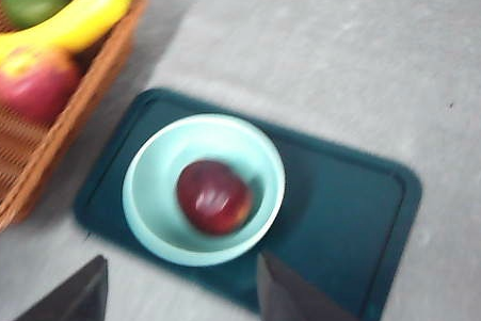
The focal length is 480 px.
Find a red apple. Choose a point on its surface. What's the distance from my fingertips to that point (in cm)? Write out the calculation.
Where the fingertips would meet: at (184, 269), depth: about 12.3 cm
Red apple: at (215, 198), depth: about 35.9 cm
Forward = object depth - fingertip depth = 35.9 - 12.3 = 23.6 cm
Right of the fingertips: about 2.6 cm
Down from the fingertips: about 0.4 cm
Total distance = sqrt(forward^2 + right^2 + down^2) = sqrt(23.6^2 + 2.6^2 + 0.4^2) = 23.7 cm
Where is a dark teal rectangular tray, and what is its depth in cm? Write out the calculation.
Location: (338, 230)
Opposite edges: (95, 163), (399, 260)
Span in the image = sqrt((399 - 95)^2 + (260 - 163)^2) = 319 px
Actual span: about 27.0 cm
Depth = focal length * actual span / span in the image = 480 * 27.0 / 319 = 40.6 cm
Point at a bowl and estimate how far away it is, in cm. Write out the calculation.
Location: (225, 139)
Opposite edges: (146, 247), (262, 131)
Span in the image = sqrt((262 - 146)^2 + (247 - 131)^2) = 164 px
Actual span: about 12.6 cm
Depth = focal length * actual span / span in the image = 480 * 12.6 / 164 = 36.9 cm
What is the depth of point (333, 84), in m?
0.45
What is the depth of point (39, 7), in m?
0.49
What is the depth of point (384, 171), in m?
0.40
